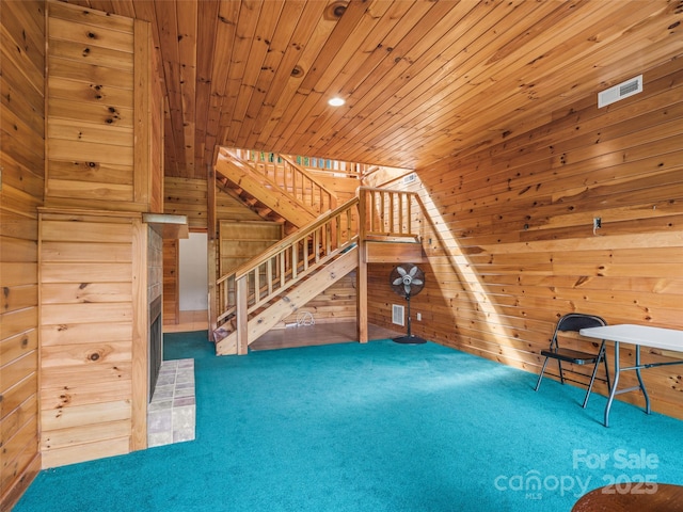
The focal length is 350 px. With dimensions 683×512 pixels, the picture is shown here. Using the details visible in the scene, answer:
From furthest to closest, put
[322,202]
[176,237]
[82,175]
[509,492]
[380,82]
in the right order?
[322,202], [176,237], [380,82], [82,175], [509,492]

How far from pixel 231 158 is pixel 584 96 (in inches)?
198

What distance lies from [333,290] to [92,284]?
5.47 m

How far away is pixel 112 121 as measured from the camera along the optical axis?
2.21 metres

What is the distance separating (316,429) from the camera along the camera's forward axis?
2.56m

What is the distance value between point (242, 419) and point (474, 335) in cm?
318

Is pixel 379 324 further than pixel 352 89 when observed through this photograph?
Yes

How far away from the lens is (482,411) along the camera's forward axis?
284cm

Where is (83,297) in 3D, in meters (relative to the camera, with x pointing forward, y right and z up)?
(2.14, -1.56, -0.25)

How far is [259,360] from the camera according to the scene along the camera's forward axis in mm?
4441

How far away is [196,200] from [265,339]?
289 centimetres

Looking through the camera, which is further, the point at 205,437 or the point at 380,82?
the point at 380,82

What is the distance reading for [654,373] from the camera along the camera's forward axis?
9.42 feet

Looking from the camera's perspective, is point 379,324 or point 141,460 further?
point 379,324

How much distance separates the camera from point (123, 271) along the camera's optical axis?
2.22m

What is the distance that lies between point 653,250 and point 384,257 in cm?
322

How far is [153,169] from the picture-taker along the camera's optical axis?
8.46 ft

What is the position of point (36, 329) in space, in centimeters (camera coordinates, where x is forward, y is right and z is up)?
(203, -176, -42)

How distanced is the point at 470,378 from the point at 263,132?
356cm

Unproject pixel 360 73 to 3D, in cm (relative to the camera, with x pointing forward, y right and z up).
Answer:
(285, 15, 148)

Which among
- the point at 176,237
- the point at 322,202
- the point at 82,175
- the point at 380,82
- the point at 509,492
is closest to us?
the point at 509,492

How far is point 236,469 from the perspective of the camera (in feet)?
6.73

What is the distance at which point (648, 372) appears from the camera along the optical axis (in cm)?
291
